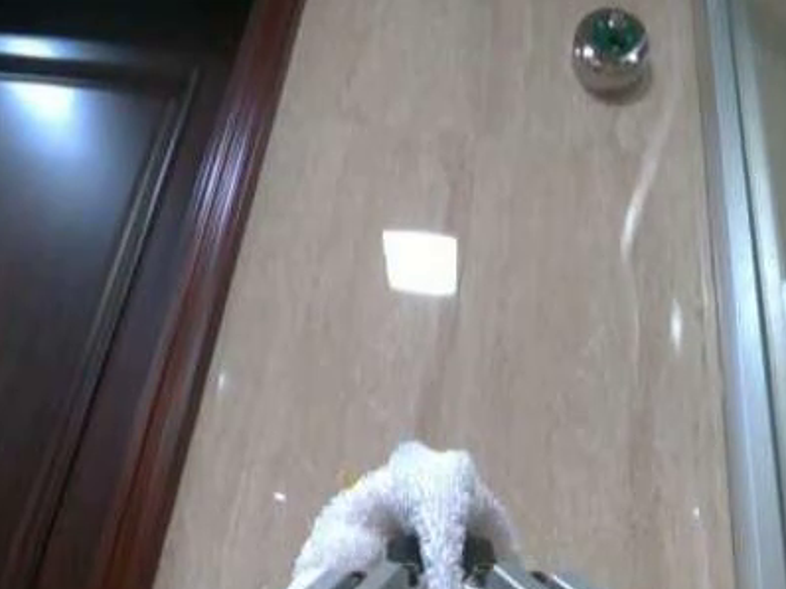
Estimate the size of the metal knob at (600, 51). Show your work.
Real span ~ 8.8 cm
Opposite edges: (573, 51), (648, 51)
Span in pixels = 648 - 573 = 75 px
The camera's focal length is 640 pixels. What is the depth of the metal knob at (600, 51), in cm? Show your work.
Distance = focal length * real span / span in pixels = 640 * 8.8 / 75 = 75.1 cm
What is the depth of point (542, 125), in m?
0.75
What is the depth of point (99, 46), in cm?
99.9
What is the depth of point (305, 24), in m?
0.84
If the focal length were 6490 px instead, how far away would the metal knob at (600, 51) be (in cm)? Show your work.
Distance = focal length * real span / span in pixels = 6490 * 8.8 / 75 = 761.5 cm
